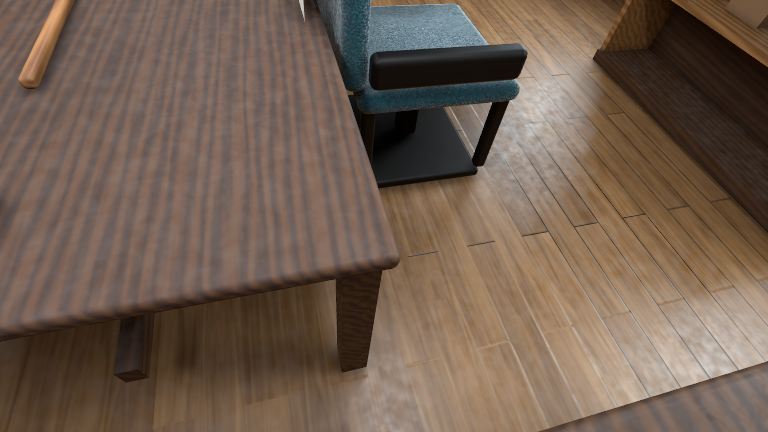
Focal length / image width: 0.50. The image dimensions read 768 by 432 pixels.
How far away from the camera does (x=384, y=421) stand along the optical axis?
51.77 inches

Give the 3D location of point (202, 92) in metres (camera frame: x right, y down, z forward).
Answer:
(-0.486, -0.330, 1.058)

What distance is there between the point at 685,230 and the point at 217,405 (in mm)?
2206

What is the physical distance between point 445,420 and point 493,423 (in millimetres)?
164

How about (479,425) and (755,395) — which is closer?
(755,395)

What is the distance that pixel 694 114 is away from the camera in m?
2.432

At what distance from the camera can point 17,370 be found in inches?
51.76

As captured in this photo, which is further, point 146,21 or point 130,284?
point 146,21

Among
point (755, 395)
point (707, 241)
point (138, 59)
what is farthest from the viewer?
point (707, 241)

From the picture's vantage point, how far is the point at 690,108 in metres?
2.469

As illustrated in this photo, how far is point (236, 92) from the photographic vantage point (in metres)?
1.070

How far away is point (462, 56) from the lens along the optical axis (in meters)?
1.394

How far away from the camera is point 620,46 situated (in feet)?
9.256

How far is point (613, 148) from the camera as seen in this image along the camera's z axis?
2.291 m

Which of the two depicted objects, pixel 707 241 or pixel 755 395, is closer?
pixel 755 395

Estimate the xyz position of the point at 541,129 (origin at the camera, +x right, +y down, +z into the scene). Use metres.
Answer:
(0.933, -0.512, 2.342)

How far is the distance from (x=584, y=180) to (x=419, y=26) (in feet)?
3.834

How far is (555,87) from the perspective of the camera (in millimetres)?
2629

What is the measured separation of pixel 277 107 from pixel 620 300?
156.9cm

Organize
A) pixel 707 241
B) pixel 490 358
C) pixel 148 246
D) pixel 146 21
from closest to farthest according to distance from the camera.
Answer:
1. pixel 148 246
2. pixel 146 21
3. pixel 490 358
4. pixel 707 241

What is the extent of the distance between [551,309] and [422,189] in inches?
31.26

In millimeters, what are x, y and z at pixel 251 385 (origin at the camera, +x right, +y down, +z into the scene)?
(-452, 578, 1348)

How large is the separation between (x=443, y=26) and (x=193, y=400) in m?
1.848
